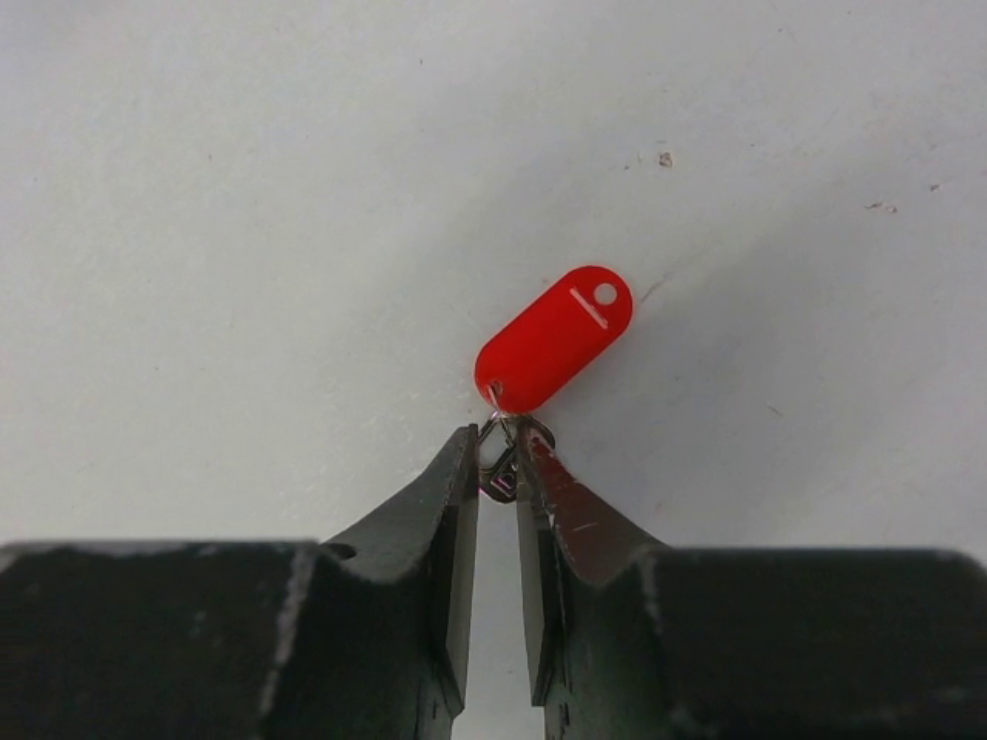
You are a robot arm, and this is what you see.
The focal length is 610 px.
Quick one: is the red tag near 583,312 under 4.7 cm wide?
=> yes
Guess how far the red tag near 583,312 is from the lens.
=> about 16.0 cm
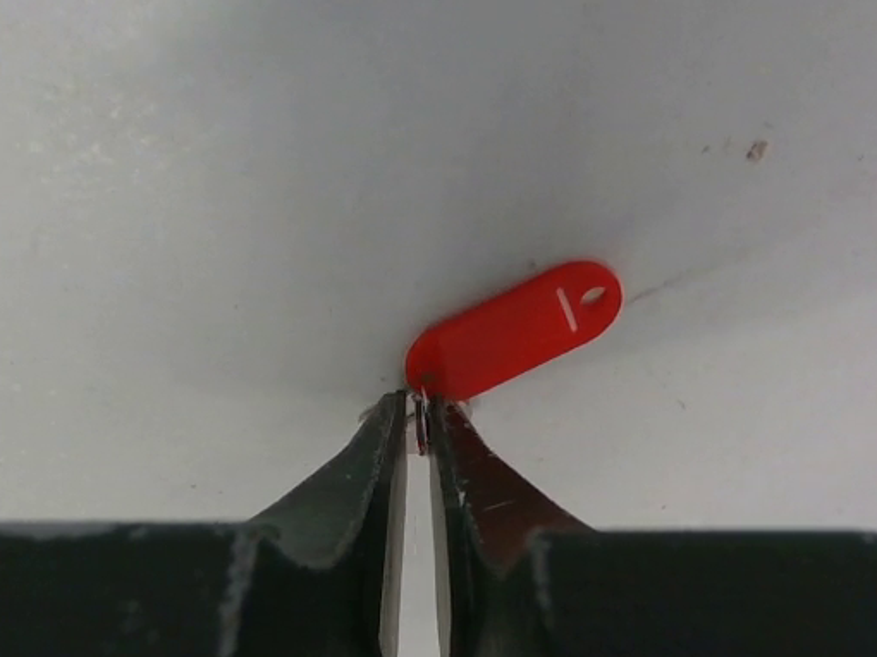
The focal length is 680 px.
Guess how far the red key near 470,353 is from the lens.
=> about 14.3 cm
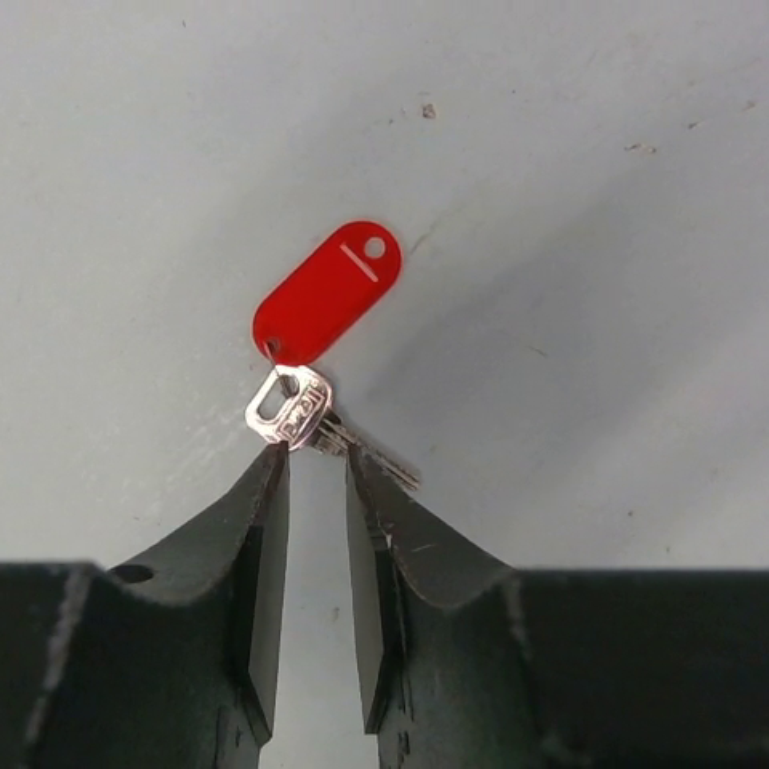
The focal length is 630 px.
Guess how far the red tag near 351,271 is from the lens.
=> about 17.6 cm
